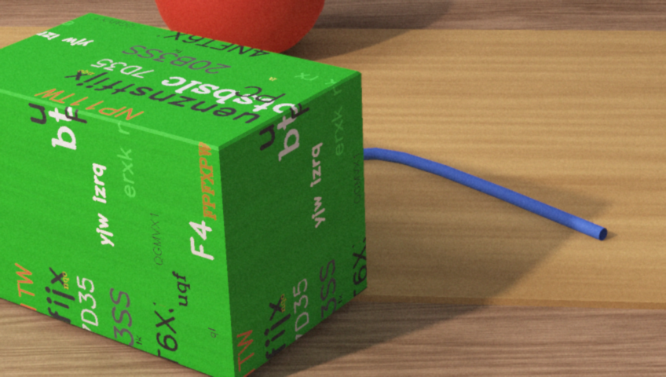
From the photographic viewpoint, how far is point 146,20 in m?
0.776

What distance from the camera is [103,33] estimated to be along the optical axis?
514 millimetres

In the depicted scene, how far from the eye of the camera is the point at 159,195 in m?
0.443

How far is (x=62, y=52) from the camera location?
19.60 inches

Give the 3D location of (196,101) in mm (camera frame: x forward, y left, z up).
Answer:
(454, 41, 26)

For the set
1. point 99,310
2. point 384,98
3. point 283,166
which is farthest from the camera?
point 384,98

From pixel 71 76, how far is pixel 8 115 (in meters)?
0.023

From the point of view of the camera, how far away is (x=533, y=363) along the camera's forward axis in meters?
0.466

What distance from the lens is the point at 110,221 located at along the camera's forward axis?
18.13 inches

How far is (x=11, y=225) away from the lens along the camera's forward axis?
49.0 centimetres

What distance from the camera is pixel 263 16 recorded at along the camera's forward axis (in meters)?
0.671

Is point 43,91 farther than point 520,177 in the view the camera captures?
No

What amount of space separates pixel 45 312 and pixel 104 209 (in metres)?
0.056

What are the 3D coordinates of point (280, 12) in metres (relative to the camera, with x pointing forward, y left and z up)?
(0.674, 0.023, 0.078)

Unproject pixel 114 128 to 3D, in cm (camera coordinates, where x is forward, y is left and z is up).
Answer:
(44.4, 6.4, 1.8)

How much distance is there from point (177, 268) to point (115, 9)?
371 millimetres

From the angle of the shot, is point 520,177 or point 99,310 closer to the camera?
point 99,310

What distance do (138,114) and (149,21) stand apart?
336 millimetres

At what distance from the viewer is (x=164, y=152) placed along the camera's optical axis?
1.428ft

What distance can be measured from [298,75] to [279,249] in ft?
0.183

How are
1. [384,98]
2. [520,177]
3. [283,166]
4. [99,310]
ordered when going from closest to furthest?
1. [283,166]
2. [99,310]
3. [520,177]
4. [384,98]

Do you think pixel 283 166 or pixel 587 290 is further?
pixel 587 290

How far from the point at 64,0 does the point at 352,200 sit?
0.373 meters
